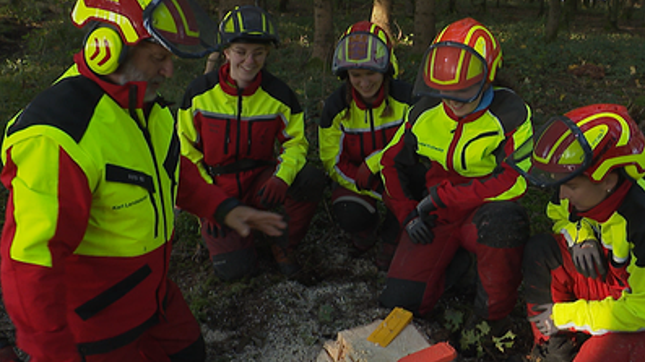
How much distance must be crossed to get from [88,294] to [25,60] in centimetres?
894

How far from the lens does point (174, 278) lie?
3938 millimetres

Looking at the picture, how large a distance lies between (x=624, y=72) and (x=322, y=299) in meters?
8.39

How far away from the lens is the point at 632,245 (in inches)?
92.4

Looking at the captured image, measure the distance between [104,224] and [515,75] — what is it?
25.9 ft

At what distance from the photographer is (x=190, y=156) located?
4053 mm

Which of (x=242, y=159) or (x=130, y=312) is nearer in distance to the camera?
(x=130, y=312)

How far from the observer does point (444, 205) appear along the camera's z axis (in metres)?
3.40

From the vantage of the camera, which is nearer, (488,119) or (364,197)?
(488,119)

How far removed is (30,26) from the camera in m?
14.5

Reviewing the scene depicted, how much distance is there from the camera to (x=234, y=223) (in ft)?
8.98

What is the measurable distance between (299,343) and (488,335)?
1186 millimetres

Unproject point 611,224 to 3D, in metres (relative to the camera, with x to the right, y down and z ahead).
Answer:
(1.43, 0.22, 2.44)

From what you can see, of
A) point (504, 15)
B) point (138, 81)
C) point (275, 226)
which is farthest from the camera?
point (504, 15)

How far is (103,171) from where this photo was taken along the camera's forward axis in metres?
2.05

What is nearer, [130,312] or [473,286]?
[130,312]

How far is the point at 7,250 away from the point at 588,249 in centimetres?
263

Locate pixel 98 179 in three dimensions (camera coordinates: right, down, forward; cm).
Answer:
(-91, 0, 204)

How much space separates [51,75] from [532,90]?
7.69 meters

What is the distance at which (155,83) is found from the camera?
88.4 inches

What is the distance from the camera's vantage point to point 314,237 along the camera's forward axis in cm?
445

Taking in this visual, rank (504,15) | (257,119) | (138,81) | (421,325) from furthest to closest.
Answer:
(504,15), (257,119), (421,325), (138,81)

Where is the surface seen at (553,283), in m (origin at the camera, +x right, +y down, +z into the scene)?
(1.34, 0.60, 2.86)
